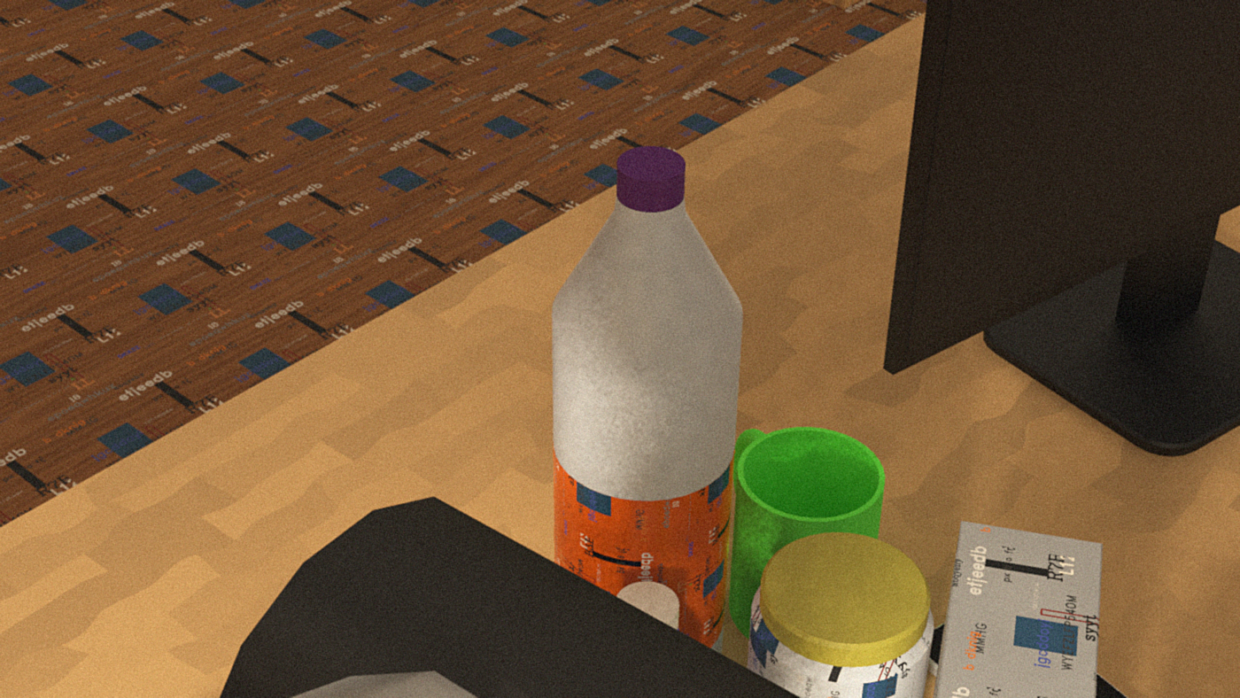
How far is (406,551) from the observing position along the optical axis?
44.5cm

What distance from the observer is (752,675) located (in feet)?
1.401

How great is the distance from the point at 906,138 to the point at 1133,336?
0.298 meters

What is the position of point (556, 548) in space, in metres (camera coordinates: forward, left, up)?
(0.938, 0.032, -0.100)

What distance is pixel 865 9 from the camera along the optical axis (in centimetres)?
321.9

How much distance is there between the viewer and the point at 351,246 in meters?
2.602

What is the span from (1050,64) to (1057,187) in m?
0.089

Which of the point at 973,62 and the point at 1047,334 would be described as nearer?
the point at 973,62

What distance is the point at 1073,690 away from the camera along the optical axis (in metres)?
0.740

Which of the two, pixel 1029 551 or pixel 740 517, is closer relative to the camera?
pixel 1029 551

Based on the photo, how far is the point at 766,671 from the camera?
887 millimetres

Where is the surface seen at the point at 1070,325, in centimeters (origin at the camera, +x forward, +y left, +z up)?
(124.6, -29.9, 1.6)

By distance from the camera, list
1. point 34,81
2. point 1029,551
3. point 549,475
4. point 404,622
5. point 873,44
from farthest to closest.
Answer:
point 34,81, point 873,44, point 549,475, point 1029,551, point 404,622

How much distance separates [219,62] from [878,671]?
2.380 metres

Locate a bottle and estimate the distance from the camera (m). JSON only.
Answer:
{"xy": [647, 400], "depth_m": 0.842}

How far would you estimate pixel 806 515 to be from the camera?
1049 millimetres

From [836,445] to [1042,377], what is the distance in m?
0.247

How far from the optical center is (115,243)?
2.601 m
